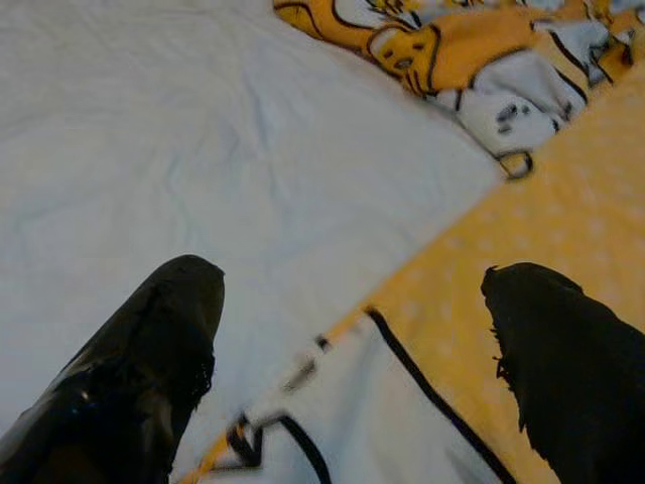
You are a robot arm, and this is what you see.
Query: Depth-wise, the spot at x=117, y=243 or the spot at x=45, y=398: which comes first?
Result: spot at x=45, y=398
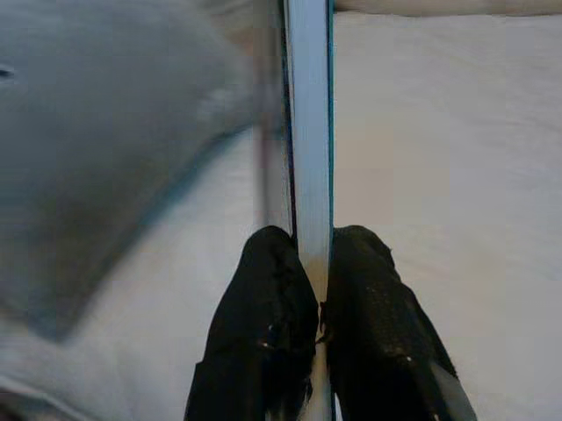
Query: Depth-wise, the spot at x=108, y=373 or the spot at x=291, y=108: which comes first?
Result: spot at x=291, y=108
